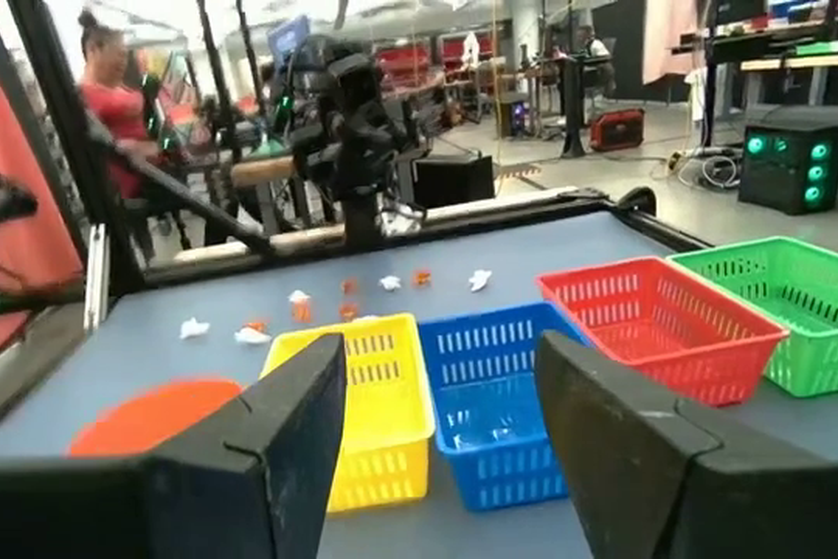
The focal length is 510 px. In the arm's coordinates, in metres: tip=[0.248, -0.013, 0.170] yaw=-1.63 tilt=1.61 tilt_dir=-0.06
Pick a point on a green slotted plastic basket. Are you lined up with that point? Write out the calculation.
Green slotted plastic basket: at (813, 288)
Spot straight below the gripper: below the picture
Error right in the picture ≈ 0.316 m
Error up in the picture ≈ 0.289 m
Picture right, in the arm's axes = (cos(yaw), sin(yaw)) = (cos(-1.63), sin(-1.63)) = (-0.059, -0.998)
Picture up, in the arm's axes = (-sin(yaw), cos(yaw)) = (0.998, -0.059)
Move = error right · picture right + error up · picture up = 0.316 · (-0.059, -0.998) + 0.289 · (0.998, -0.059) = (0.270, -0.332) m
New position = tip + move = (0.248, -0.013) + (0.270, -0.332) = (0.518, -0.345) m
Distance to move = √(0.270² + (-0.332)²) = 0.428 m
Lined up (within 0.02 m)? 0.428 ≥ 0.02, so no
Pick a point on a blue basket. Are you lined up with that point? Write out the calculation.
Blue basket: at (478, 347)
Spot straight below the gripper: below the picture
Error right in the picture ≈ 0.038 m
Error up in the picture ≈ 0.263 m
Picture right, in the arm's axes = (cos(yaw), sin(yaw)) = (cos(-1.63), sin(-1.63)) = (-0.059, -0.998)
Picture up, in the arm's axes = (-sin(yaw), cos(yaw)) = (0.998, -0.059)
Move = error right · picture right + error up · picture up = 0.038 · (-0.059, -0.998) + 0.263 · (0.998, -0.059) = (0.260, -0.053) m
New position = tip + move = (0.248, -0.013) + (0.260, -0.053) = (0.508, -0.066) m
Distance to move = √(0.260² + (-0.053)²) = 0.265 m
Lined up (within 0.02 m)? 0.265 ≥ 0.02, so no
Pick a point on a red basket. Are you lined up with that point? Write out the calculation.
Red basket: at (658, 319)
Spot straight below the gripper: below the picture
Error right in the picture ≈ 0.196 m
Error up in the picture ≈ 0.302 m
Picture right, in the arm's axes = (cos(yaw), sin(yaw)) = (cos(-1.63), sin(-1.63)) = (-0.059, -0.998)
Picture up, in the arm's axes = (-sin(yaw), cos(yaw)) = (0.998, -0.059)
Move = error right · picture right + error up · picture up = 0.196 · (-0.059, -0.998) + 0.302 · (0.998, -0.059) = (0.290, -0.213) m
New position = tip + move = (0.248, -0.013) + (0.290, -0.213) = (0.538, -0.226) m
Distance to move = √(0.290² + (-0.213)²) = 0.360 m
Lined up (within 0.02 m)? 0.360 ≥ 0.02, so no
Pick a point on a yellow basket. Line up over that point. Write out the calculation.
Yellow basket: at (382, 468)
Spot straight below the gripper: below the picture
Error right in the picture ≈ -0.037 m
Error up in the picture ≈ 0.137 m
Picture right, in the arm's axes = (cos(yaw), sin(yaw)) = (cos(-1.63), sin(-1.63)) = (-0.059, -0.998)
Picture up, in the arm's axes = (-sin(yaw), cos(yaw)) = (0.998, -0.059)
Move = error right · picture right + error up · picture up = -0.037 · (-0.059, -0.998) + 0.137 · (0.998, -0.059) = (0.139, 0.029) m
New position = tip + move = (0.248, -0.013) + (0.139, 0.029) = (0.387, 0.016) m
Distance to move = √(0.139² + 0.029²) = 0.142 m
Lined up before moving (within 0.02 m)? 0.142 ≥ 0.02, so no
